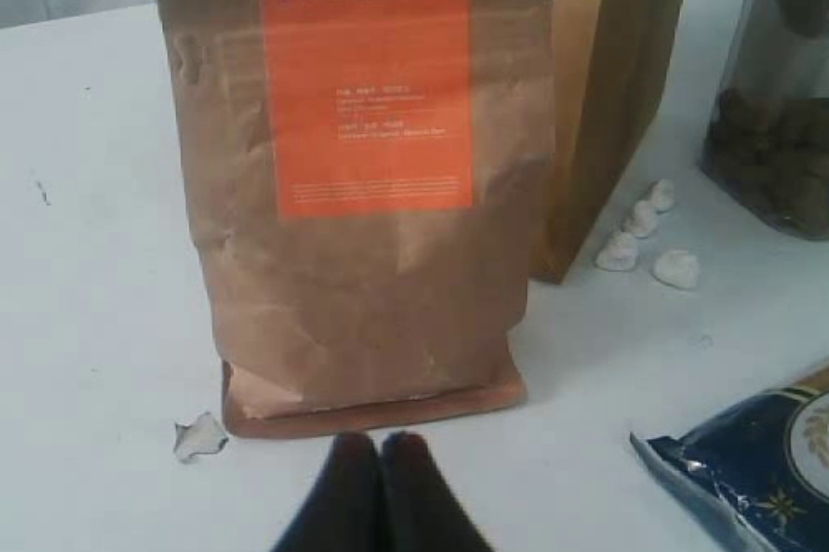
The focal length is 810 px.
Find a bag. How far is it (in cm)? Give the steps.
Position in the image: (363, 96)
Edge pixels: (187, 205), (548, 164)
Size in pixels = sqrt((548 - 187)^2 + (205 - 164)^2) = 363 px
Physical size ≈ 12.4 cm
Depth = focal length * physical size / size in pixels = 810 * 12.4 / 363 = 27.7 cm
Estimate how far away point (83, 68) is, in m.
0.590
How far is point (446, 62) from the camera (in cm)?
26.6
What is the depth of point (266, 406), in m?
0.314
